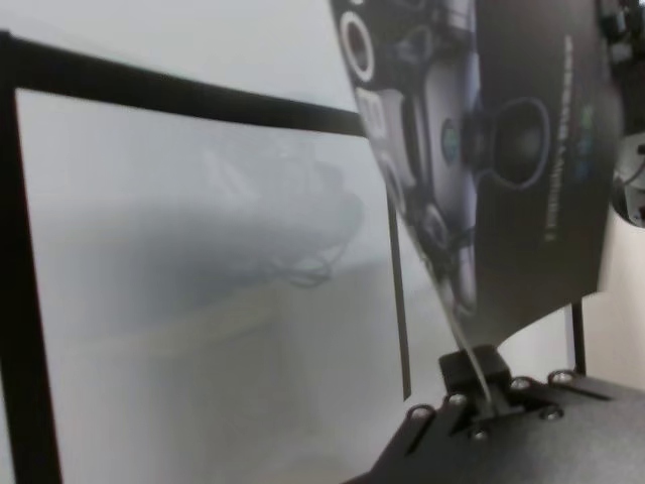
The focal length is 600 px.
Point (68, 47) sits 19.7 cm from the camera.
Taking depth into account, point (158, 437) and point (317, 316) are 12.6 cm apart.
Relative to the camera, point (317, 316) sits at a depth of 33.5 cm.
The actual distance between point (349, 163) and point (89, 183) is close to 19.4 cm.
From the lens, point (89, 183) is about 20.3 cm away.
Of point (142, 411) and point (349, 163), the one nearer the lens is point (142, 411).
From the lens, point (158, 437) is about 22.8 cm away.
